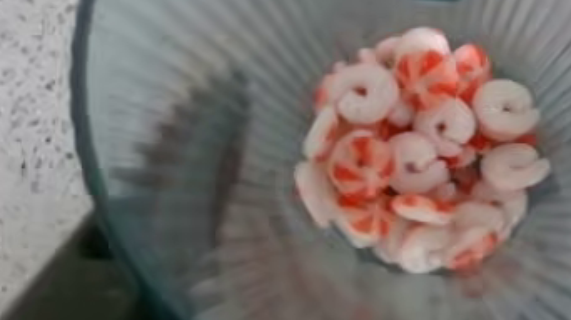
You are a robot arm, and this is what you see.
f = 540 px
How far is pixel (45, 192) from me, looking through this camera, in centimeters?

Its depth is about 19.3 centimeters.

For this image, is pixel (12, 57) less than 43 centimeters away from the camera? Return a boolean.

True

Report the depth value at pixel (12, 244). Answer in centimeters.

Approximately 19.3 centimeters.

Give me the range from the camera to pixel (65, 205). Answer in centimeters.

That's 19.0 centimeters.

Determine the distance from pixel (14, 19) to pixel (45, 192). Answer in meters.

Approximately 0.065 meters.

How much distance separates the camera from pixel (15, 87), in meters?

The depth is 0.202 meters.

